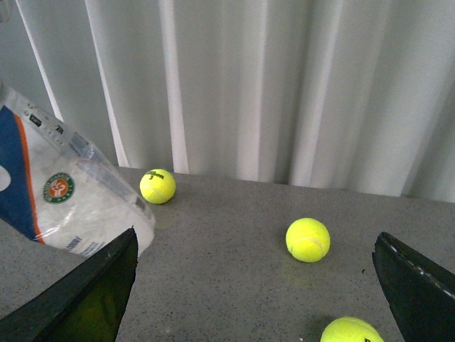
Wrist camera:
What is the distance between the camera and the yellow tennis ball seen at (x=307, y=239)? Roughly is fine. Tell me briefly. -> Approximately 42 cm.
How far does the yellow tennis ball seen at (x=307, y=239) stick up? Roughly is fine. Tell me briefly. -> It stands 6 cm high.
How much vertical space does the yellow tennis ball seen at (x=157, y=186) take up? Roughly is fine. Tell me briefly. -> It stands 6 cm high.
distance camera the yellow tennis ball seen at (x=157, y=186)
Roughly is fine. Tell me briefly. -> Depth: 55 cm.
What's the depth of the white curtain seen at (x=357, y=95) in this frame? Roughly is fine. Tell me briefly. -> It's 53 cm away.
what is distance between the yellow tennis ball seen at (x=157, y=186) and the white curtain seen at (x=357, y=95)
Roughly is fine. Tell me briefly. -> About 42 cm.
